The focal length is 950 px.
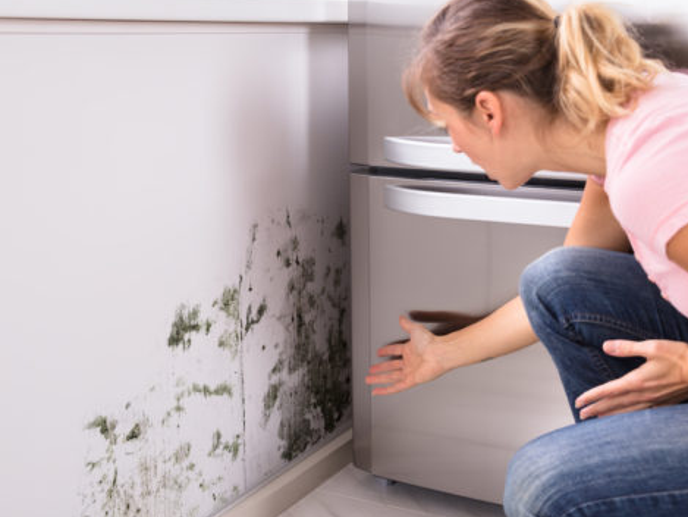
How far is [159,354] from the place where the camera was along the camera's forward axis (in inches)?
50.9

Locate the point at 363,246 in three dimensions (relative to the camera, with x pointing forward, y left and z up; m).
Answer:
(1.52, -0.03, 0.02)

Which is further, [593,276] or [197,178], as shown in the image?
[197,178]

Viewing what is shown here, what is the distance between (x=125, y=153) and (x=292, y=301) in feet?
1.50

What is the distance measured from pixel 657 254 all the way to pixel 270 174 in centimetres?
72

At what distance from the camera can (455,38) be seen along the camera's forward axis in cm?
95

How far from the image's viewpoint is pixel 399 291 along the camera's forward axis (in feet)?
4.88

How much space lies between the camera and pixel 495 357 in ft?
4.60

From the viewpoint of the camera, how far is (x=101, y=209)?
1.18 meters

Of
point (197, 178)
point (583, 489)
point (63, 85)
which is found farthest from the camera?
point (197, 178)

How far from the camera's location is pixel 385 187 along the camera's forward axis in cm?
147

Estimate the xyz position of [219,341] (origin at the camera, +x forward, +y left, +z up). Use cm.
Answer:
(141, 18, -12)

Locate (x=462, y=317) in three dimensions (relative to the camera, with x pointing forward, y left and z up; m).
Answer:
(1.43, -0.18, -0.09)

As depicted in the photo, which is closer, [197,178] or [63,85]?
[63,85]

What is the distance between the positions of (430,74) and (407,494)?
2.93ft

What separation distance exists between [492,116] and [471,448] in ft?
2.26

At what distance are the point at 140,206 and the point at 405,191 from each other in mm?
397

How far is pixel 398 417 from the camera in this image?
1548 millimetres

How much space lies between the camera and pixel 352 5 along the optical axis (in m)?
1.46

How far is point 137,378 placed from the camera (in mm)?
1259

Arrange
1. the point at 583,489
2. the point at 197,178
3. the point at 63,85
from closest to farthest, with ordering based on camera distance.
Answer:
1. the point at 583,489
2. the point at 63,85
3. the point at 197,178

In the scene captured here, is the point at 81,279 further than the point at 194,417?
No

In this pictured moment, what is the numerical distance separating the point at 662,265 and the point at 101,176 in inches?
26.3
